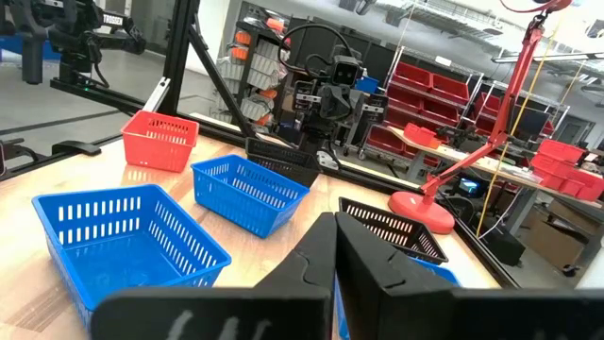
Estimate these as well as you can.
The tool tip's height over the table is 19 cm.
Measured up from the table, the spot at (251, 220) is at 2 cm.
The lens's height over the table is 24 cm.
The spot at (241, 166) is 4 cm above the table.
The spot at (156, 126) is 3 cm above the table.
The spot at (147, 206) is 4 cm above the table.
